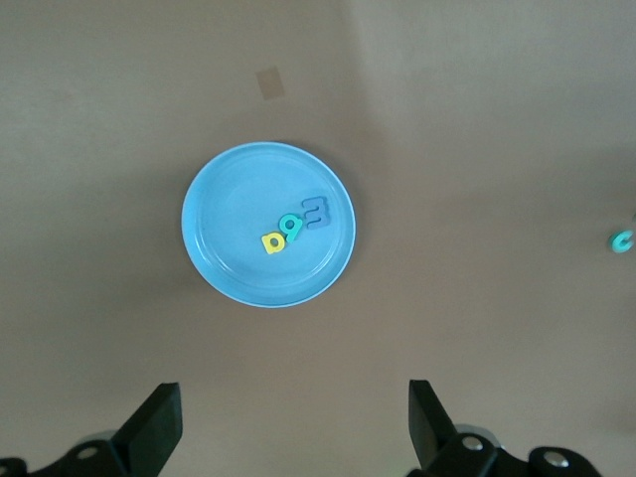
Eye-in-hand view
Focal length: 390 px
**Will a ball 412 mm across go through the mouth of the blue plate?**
No

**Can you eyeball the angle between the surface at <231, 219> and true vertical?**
Roughly 88 degrees

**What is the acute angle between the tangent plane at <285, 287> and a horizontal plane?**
Roughly 25 degrees

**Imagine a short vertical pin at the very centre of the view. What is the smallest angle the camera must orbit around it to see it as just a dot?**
Roughly 19 degrees

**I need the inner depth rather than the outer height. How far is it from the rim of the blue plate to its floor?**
Roughly 19 mm

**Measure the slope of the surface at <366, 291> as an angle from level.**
Roughly 0 degrees

